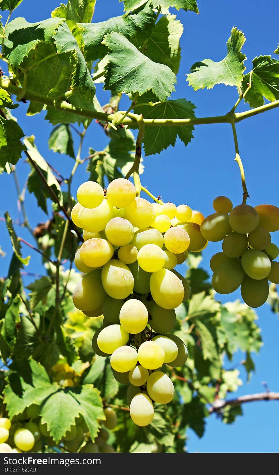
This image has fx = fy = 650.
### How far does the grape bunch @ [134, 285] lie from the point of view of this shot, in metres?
0.431 metres

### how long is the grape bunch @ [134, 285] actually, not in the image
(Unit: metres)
0.159 metres

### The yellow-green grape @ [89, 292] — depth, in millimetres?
423 millimetres

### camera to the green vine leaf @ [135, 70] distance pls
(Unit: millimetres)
495 millimetres

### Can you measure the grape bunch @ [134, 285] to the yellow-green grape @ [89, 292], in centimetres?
3.0 centimetres

